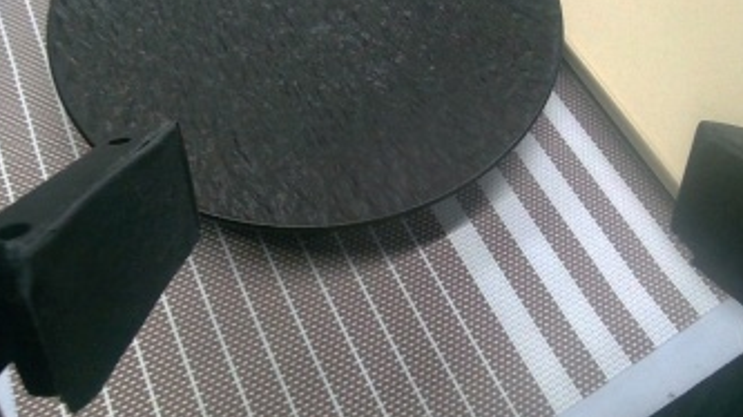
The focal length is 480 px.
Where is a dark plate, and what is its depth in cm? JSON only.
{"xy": [340, 41], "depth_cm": 21.1}
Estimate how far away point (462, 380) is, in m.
0.17
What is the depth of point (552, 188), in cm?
19.9
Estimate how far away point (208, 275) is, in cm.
17.3
